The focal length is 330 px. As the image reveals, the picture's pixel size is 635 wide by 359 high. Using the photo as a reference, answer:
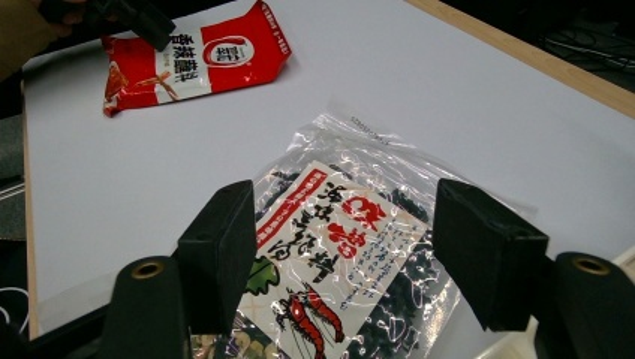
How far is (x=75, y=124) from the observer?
0.339 meters

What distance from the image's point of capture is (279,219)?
0.231 meters

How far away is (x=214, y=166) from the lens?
0.294 meters

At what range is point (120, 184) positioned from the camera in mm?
286

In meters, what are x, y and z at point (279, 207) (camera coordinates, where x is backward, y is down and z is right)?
(-0.238, 0.020, -0.028)

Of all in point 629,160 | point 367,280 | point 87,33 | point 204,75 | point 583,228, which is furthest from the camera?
point 87,33

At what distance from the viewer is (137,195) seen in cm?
27.8

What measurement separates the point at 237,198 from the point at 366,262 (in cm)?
13.8

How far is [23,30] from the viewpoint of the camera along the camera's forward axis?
1.172ft

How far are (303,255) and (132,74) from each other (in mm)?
306

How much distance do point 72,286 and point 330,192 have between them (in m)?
0.196

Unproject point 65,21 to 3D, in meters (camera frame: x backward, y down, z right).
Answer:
(-0.373, -0.182, -0.290)

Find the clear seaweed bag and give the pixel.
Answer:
(337, 247)

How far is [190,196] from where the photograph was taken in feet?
0.896

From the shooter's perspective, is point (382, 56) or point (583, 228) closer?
point (583, 228)

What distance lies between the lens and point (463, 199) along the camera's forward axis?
0.281 ft

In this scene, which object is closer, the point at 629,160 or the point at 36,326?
the point at 36,326

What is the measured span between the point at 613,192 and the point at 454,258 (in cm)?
26.3
